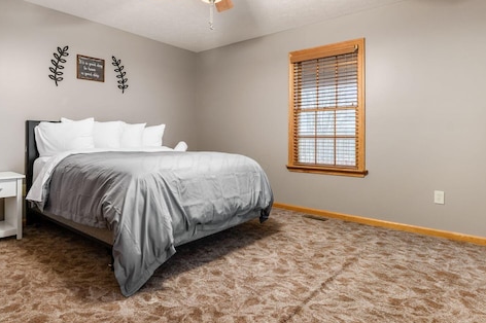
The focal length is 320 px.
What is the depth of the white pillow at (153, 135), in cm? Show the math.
Edges: (153, 125), (153, 147)
Actual span ~ 28.7 cm
Span in the image = 147 - 125 = 22 px
Depth = focal length * actual span / span in the image = 320 * 28.7 / 22 = 417.5 cm
